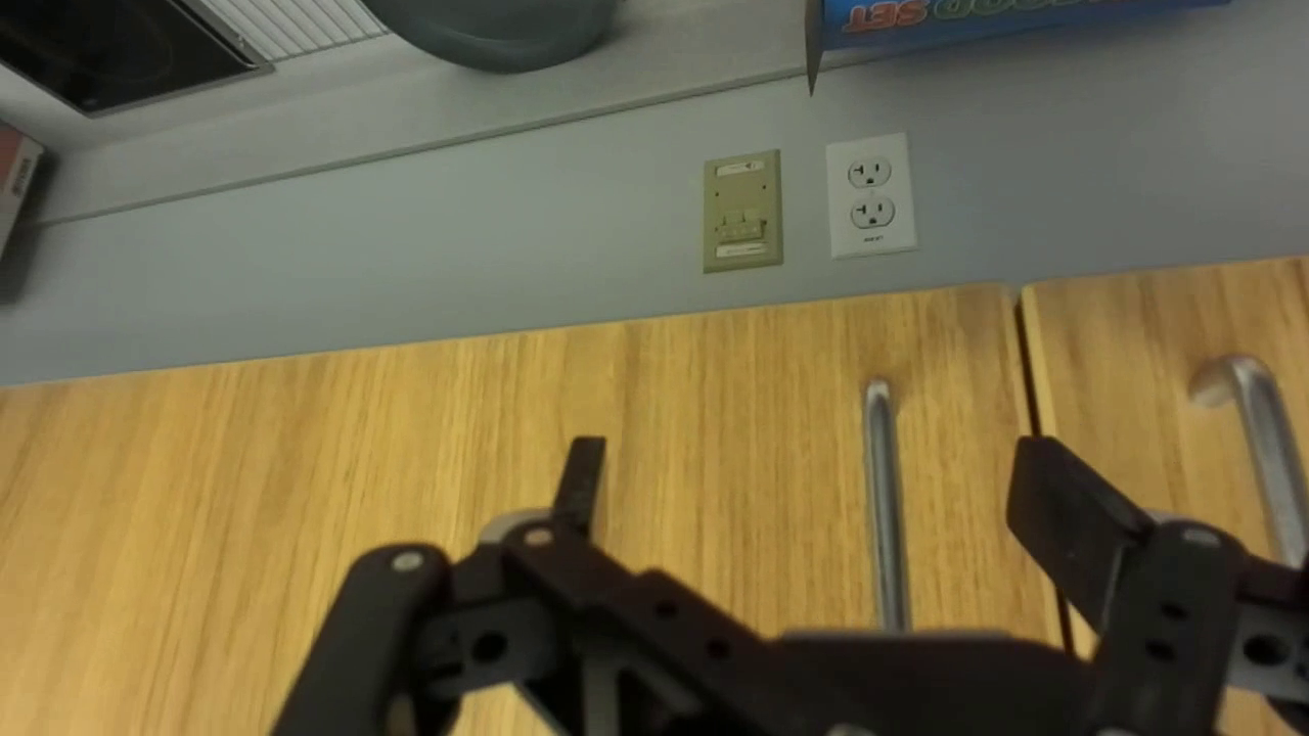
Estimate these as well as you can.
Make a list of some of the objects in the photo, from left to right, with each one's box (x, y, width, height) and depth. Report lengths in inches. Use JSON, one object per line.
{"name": "wooden cabinet door", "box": [0, 286, 1057, 448], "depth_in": 10.6}
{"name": "black stovetop", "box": [0, 0, 264, 116], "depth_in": 33.9}
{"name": "beige wall switch", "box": [704, 149, 78, 124], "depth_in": 26.7}
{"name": "white electrical outlet", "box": [826, 133, 91, 125], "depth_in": 24.9}
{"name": "wooden cabinet door", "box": [1022, 259, 287, 475], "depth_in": 8.0}

